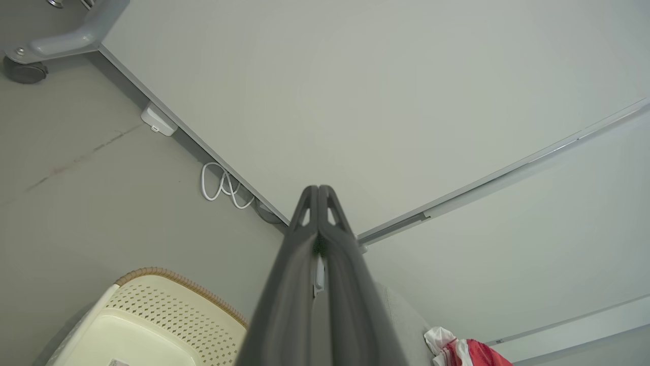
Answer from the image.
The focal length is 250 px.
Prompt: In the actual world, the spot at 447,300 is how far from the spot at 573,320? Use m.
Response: 0.662 meters

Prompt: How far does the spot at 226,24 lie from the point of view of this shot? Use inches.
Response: 22.3 inches

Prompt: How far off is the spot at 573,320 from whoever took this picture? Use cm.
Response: 115.3 centimeters

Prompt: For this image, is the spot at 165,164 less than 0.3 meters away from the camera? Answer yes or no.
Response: no

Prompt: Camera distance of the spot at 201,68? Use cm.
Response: 62.1 centimeters

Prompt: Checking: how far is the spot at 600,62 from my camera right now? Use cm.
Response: 58.7 centimeters

